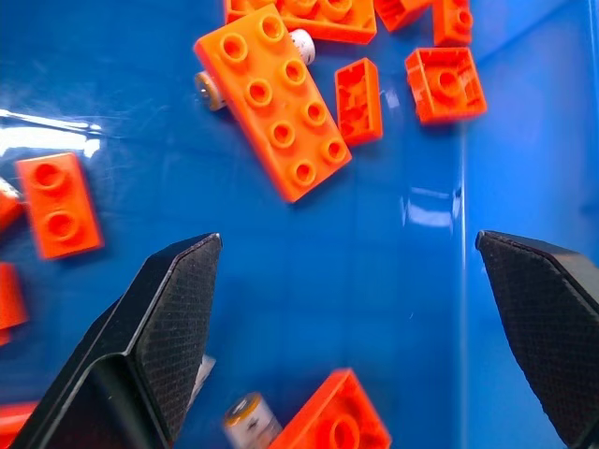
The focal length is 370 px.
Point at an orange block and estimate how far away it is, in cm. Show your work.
Location: (272, 101)
Edge pixels: (232, 24), (316, 184)
Size in pixels = sqrt((316 - 232)^2 + (184 - 24)^2) = 181 px
Real size: about 6.3 cm
Depth = focal length * real size / size in pixels = 370 * 6.3 / 181 = 12.9 cm
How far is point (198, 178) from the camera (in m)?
0.136
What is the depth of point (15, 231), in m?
0.113
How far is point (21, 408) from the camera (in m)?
0.103
